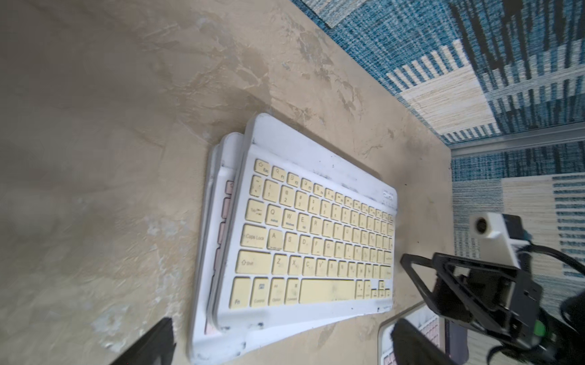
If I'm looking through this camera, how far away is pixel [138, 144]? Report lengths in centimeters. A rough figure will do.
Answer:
I'd say 14 centimeters.
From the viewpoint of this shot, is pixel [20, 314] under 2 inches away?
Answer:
no
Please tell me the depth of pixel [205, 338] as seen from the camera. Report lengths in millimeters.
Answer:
154 millimeters or so.
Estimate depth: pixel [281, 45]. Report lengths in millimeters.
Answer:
About 221 millimeters.
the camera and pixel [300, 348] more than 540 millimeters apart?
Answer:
no
